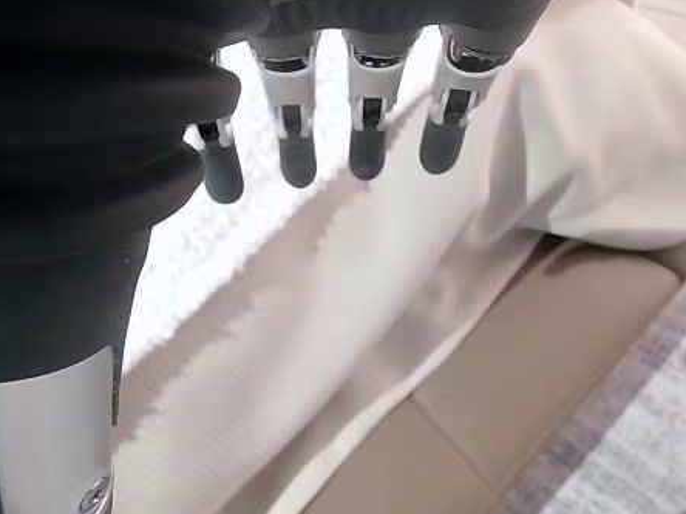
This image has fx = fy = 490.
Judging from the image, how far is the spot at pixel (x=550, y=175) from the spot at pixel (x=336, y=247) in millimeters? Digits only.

139

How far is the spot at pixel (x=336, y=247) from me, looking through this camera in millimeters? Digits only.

217

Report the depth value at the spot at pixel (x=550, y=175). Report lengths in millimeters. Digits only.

279

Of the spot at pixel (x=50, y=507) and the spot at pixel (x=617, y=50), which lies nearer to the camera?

spot at pixel (x=50, y=507)

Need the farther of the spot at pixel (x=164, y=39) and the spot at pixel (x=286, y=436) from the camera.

spot at pixel (x=286, y=436)

